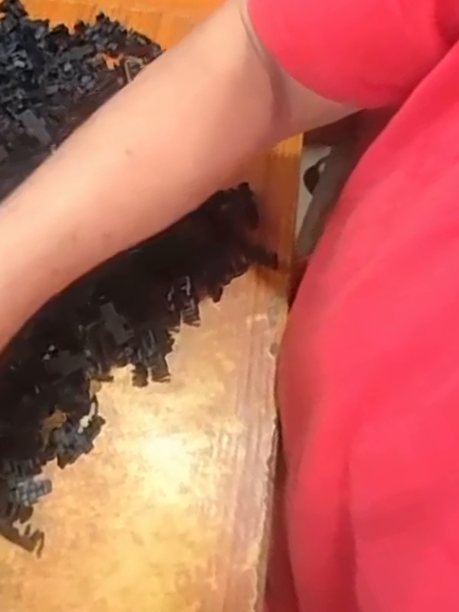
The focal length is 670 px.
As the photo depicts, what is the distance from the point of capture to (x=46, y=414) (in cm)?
39.6

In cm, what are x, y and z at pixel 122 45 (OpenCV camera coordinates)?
(-8.6, -21.0, 52.2)

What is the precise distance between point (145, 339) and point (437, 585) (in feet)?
0.71

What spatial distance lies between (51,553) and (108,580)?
3.4 centimetres

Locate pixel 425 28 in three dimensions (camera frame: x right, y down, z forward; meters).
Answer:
(0.075, -0.109, 0.265)

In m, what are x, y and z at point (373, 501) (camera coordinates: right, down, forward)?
(0.059, 0.081, 0.300)

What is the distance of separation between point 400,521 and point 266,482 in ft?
0.41

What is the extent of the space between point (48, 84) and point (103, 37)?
8.8cm

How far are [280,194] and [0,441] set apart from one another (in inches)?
9.66

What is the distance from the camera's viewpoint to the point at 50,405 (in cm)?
39.8

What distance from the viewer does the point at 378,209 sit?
1.025ft

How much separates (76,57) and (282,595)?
40.7 cm

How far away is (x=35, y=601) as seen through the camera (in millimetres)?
360

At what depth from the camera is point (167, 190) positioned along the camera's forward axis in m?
0.33

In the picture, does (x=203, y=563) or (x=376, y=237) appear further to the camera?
(x=203, y=563)

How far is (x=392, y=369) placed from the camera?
28.4 centimetres

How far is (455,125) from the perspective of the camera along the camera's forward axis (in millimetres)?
268

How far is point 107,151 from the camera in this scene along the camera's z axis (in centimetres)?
31.4

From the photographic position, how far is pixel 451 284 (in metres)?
0.26
